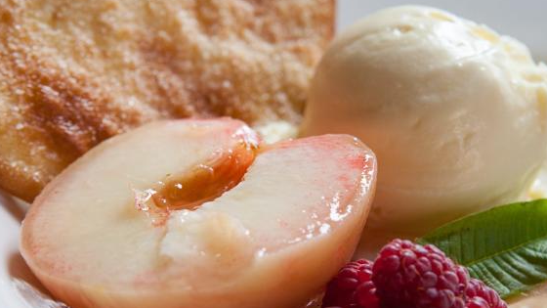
Side to side, the width of the scoop of vanilla ice cream is about 5 centimetres.
